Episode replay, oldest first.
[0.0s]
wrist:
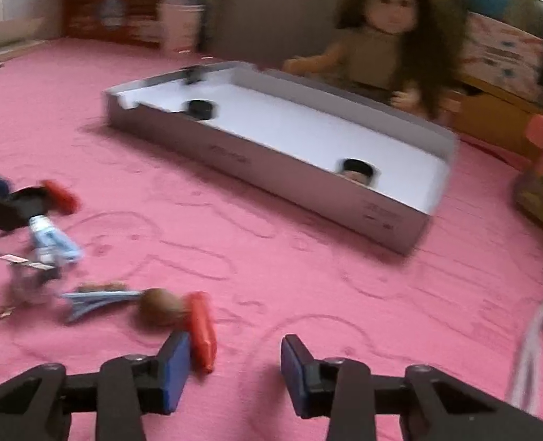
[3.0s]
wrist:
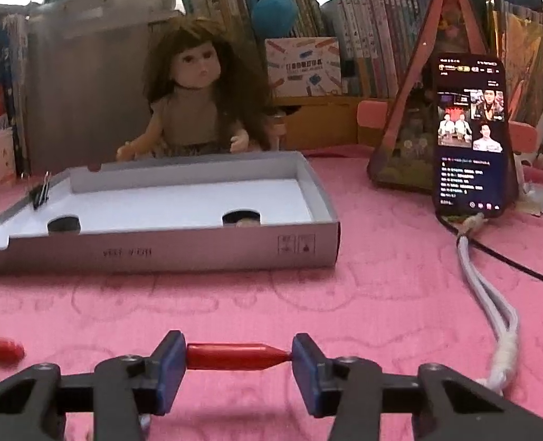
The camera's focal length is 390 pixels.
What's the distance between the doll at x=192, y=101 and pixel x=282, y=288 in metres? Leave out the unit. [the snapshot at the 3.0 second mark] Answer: 0.352
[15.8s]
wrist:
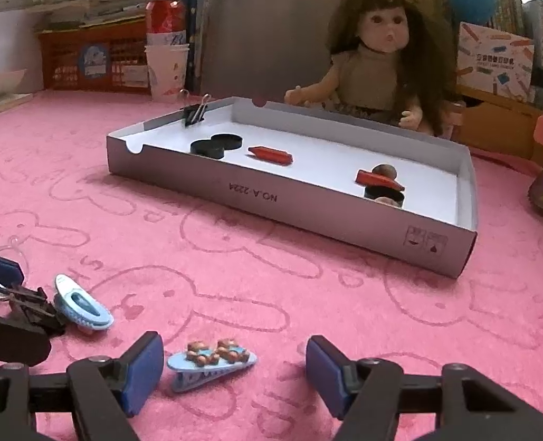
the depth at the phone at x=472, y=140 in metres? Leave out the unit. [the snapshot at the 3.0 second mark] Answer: 0.357
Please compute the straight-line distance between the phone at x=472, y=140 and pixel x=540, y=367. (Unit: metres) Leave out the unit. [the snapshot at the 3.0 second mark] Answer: 0.252
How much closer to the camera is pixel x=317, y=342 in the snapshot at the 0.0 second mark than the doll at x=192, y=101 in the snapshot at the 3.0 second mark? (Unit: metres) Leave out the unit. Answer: 0.331
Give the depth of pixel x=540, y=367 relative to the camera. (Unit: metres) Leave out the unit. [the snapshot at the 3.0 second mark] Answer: 0.170
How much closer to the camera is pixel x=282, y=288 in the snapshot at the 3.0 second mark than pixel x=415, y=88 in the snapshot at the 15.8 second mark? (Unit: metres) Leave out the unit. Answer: 0.206
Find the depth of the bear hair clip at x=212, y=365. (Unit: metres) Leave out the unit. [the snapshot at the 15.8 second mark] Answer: 0.147
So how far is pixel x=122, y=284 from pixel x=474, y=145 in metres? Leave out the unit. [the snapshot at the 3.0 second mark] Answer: 0.348
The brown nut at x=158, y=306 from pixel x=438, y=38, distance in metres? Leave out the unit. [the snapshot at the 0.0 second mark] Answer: 0.473
